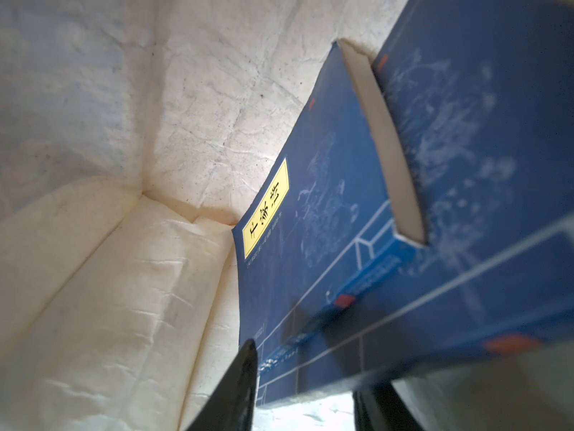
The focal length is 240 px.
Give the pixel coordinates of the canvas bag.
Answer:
[114,260]

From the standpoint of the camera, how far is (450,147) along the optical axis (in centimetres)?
5.7

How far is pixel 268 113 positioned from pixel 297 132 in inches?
1.01

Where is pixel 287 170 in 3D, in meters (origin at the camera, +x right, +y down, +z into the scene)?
(0.001, -0.025, 0.142)

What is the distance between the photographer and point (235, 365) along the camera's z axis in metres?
0.079

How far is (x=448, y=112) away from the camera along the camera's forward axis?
6.0cm

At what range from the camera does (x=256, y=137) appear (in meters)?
0.167

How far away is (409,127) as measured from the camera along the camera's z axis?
73 millimetres

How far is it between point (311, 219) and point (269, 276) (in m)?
0.047

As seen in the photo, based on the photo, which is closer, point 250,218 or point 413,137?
point 413,137

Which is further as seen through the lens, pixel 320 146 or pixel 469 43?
pixel 320 146

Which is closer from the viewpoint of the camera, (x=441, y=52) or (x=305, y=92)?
(x=441, y=52)

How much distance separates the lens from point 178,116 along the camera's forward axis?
0.167 metres

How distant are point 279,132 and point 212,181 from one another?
0.254ft

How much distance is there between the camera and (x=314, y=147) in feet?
0.377

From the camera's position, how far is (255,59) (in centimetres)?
13.7

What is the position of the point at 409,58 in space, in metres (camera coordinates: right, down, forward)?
(0.044, -0.052, 0.082)

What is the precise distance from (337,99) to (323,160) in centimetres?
2.5
